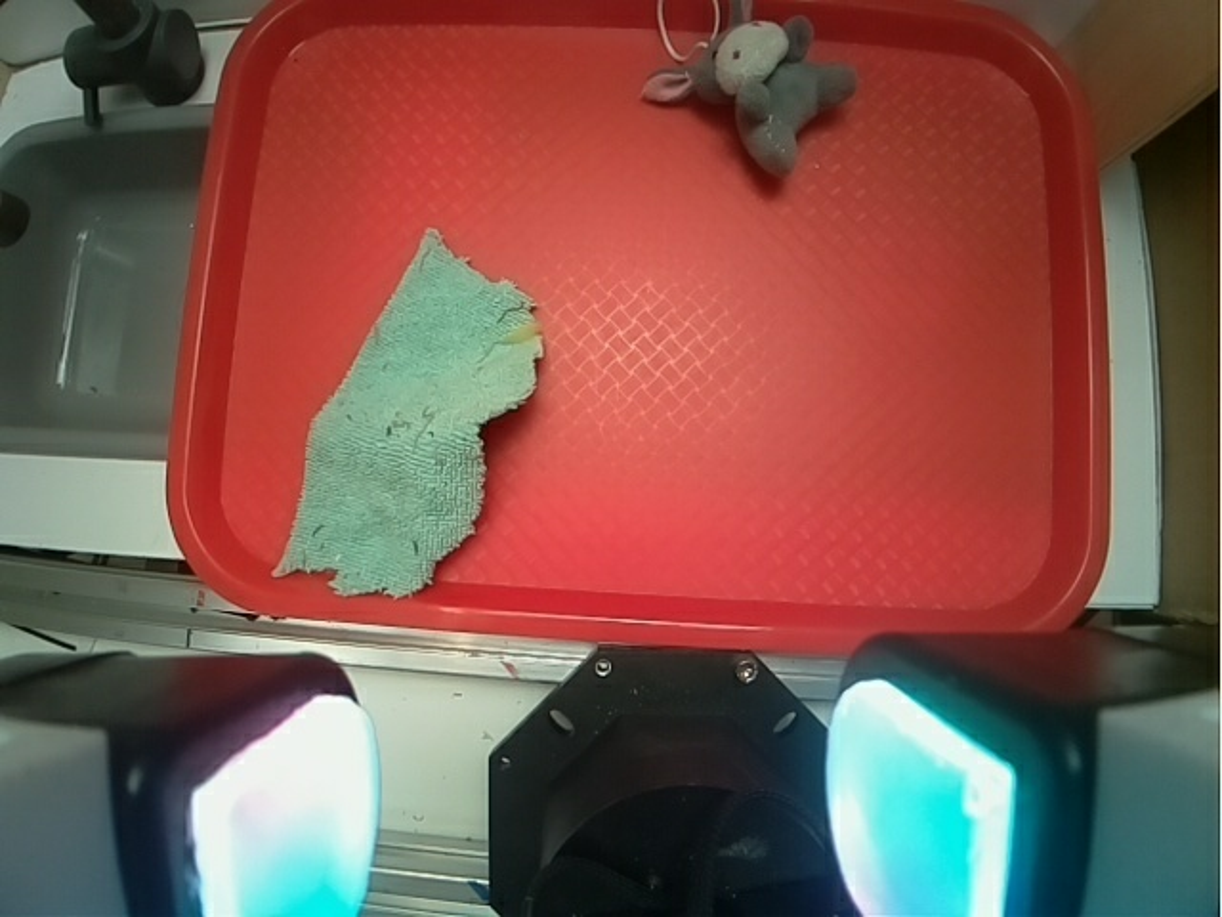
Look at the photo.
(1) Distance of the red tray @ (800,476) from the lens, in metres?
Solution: Around 0.273 metres
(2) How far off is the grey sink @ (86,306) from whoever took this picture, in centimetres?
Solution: Around 29.6 centimetres
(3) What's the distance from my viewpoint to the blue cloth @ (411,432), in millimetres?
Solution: Around 241 millimetres
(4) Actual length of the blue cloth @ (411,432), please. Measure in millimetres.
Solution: Around 151 millimetres
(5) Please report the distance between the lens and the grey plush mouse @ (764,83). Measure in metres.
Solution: Around 0.263 metres
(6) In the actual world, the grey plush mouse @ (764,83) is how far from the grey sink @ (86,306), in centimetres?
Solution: Around 33.9 centimetres
